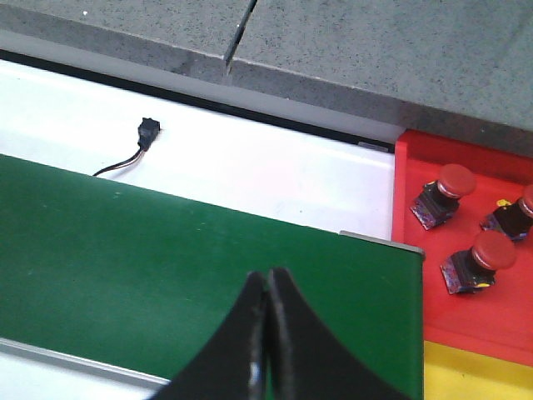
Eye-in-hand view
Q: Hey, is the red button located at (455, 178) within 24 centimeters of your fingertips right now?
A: No.
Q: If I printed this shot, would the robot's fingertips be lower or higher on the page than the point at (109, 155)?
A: Lower.
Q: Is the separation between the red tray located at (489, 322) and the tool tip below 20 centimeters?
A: No.
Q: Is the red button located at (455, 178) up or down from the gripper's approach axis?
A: Down.
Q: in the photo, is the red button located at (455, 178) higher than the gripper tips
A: Yes.
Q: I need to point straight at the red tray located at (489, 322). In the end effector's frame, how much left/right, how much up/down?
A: Right: 22.0 centimeters, down: 19.3 centimeters.
